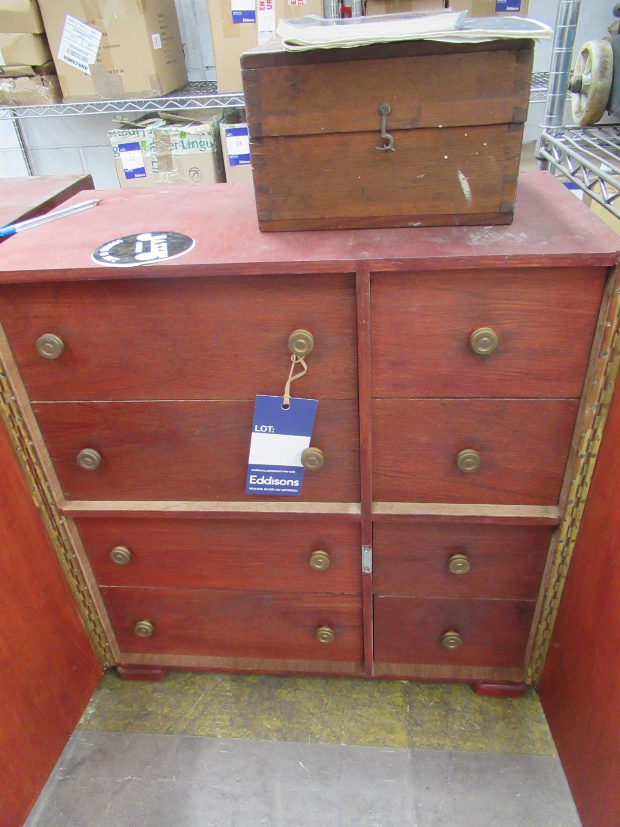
The width of the white paper on box at (79, 44) is 3.7 inches.
The white string on tag at (292, 379) sits 38.2 inches from the camera.
Of the blue auction tag at (279, 446) and the wooden box at (420, 122), the object with the longer maximum extent is the wooden box.
The blue auction tag at (279, 446) is approximately 2.7 inches in width.
Based on the photo, the length of the wooden box lid is estimated at 12.4 inches.
From the viewpoint of this photo, the blue auction tag at (279, 446) is 39.8 inches away.
The distance separating the wooden box at (420, 122) and the white string on tag at (292, 379) is roughly 13.1 inches.
